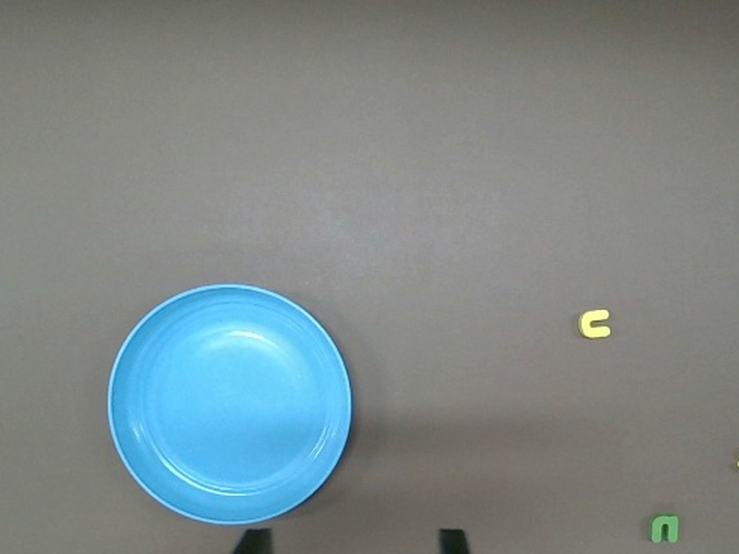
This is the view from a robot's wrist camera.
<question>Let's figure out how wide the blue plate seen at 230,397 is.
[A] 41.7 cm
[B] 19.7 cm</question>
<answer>[B] 19.7 cm</answer>
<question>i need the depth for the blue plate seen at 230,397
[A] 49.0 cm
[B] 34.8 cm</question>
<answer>[A] 49.0 cm</answer>
